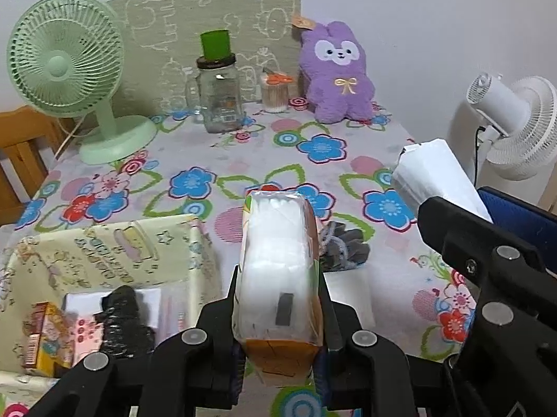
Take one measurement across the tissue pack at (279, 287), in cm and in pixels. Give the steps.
Real span ≈ 2.4 cm
Endpoints: (235, 289), (318, 286)
Apparent span = √((318 - 235)² + (289 - 286)²) = 83 px
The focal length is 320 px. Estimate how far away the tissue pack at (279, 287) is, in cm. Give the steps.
Depth = focal length × real span / apparent span = 320 × 2.4 / 83 = 9.3 cm
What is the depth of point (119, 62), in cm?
43.9
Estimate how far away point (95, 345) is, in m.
0.245
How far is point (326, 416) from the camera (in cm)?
21.3
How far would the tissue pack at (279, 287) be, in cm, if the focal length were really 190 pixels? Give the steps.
Depth = focal length × real span / apparent span = 190 × 2.4 / 83 = 5.5 cm
